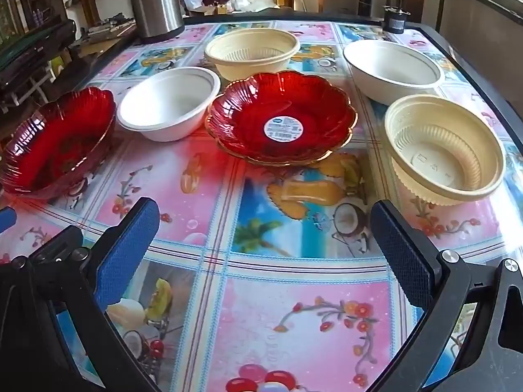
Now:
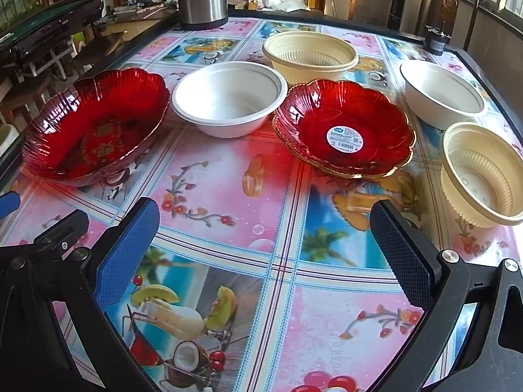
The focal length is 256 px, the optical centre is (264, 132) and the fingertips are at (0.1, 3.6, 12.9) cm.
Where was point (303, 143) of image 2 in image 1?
[235, 137]
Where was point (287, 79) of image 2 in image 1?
[226, 78]
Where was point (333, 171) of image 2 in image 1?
[261, 161]
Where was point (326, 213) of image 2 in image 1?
[260, 204]
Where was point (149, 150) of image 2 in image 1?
[104, 161]
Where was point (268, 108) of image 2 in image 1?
[198, 108]
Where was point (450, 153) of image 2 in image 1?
[402, 130]
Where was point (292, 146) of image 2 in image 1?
[221, 141]
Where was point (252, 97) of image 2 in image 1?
[192, 100]
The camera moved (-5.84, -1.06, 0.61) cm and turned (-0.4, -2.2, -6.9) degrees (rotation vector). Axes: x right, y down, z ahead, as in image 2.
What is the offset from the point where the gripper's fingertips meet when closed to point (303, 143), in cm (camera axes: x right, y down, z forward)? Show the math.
In image 1: (235, 137)
Lens distortion: small
With the camera's turn undone = (235, 137) rotated by (0.4, 2.2, 6.9) degrees = (245, 132)
Parallax in x = 245 - 303 = -58 px
Pixels from centre = 245 - 264 = -19 px
Depth = (focal length * move right - pixels from centre * move ahead) / parallax = (256 * (-5.84) - (-19) * 0.61) / (-58) = (-1495.04 - (-11.59)) / (-58) = -1483.45 / (-58) = 25.6 cm
Right of the camera = (x - centre x) * depth / focal length = (303 - 264) * 25.6 / 256 = 3.9 cm
Down from the camera = (y - centre y) * depth / focal length = (143 - 132) * 25.6 / 256 = 1.1 cm
From the fingertips = (right, down, depth) - fingertips = (3.9, 1.1, 25.6) - (0.1, 3.6, 12.9) = (3.8, -2.5, 12.7) cm
Would closing now pinch that exact spot? no
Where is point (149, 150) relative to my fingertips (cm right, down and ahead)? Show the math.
In image 1: (104, 161)
Lens distortion: too large to triangulate
Depth ≈ 27.1 cm
Right of the camera ≈ -13.1 cm
Down from the camera ≈ 2.0 cm
From the fingertips = (right, down, depth) - fingertips = (-13.1, 2.0, 27.1) - (0.1, 3.6, 12.9) = (-13.2, -1.6, 14.2) cm
Would closing now pinch that exact spot? no
